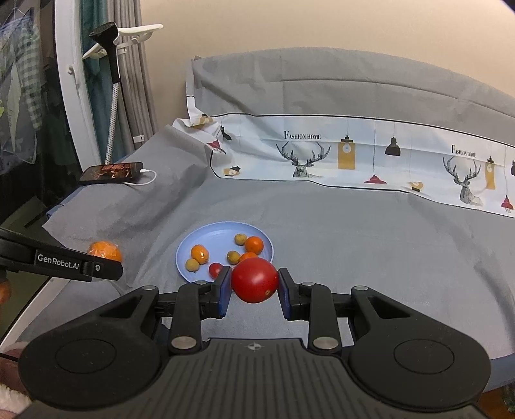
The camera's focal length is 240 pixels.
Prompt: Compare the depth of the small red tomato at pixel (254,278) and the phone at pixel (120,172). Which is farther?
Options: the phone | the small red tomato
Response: the phone

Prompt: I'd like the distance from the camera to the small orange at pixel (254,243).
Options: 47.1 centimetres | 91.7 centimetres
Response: 47.1 centimetres

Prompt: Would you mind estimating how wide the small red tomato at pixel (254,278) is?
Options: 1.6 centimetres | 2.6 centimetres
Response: 2.6 centimetres

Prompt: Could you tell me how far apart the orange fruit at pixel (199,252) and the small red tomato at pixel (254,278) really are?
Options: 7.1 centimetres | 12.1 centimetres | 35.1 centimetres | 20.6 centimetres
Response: 35.1 centimetres

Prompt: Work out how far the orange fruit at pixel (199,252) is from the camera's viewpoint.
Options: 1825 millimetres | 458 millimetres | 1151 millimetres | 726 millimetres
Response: 458 millimetres

